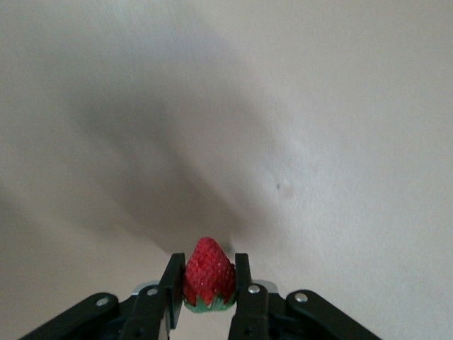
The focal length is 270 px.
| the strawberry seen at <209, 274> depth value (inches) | 5.4 |
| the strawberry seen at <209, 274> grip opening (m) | 0.026 |
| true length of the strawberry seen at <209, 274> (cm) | 3.9 |
